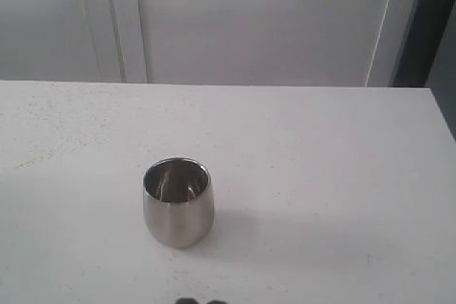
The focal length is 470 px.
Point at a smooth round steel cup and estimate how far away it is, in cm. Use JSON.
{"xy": [179, 210], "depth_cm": 45.0}
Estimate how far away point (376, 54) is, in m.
1.08
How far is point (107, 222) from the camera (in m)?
0.53
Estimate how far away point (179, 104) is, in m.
0.69
